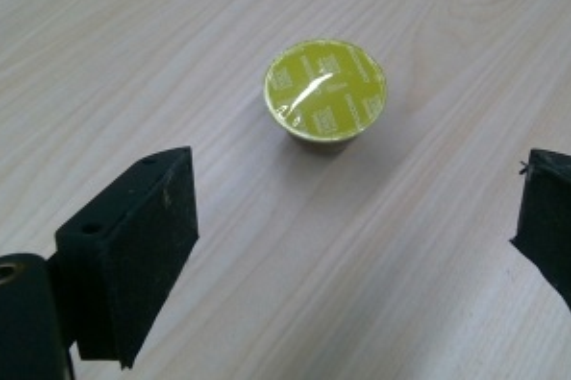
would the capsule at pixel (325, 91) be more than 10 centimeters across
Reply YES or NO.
NO.
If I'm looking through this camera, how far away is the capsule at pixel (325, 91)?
~178 millimeters.
